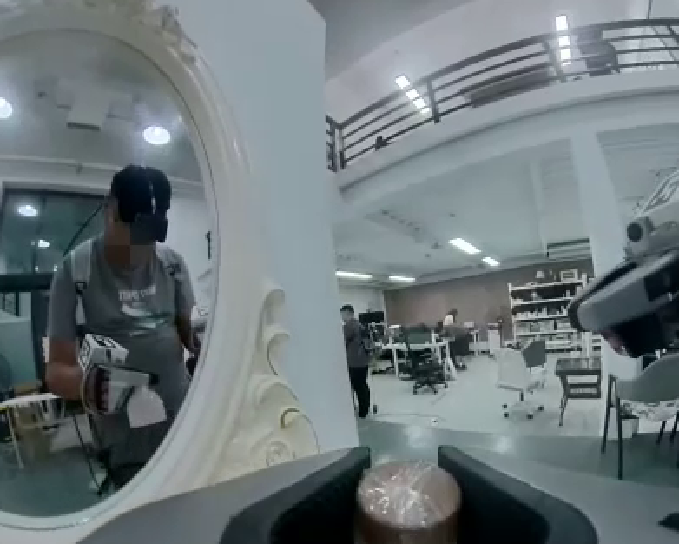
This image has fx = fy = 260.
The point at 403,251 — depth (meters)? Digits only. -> 4.302
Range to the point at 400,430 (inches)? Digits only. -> 94.2
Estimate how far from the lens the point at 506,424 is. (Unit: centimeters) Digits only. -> 218.4
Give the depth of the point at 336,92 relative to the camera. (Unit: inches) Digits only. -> 160.0
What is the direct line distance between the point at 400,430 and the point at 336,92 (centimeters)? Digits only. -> 493.4
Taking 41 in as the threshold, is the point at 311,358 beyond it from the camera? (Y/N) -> N.
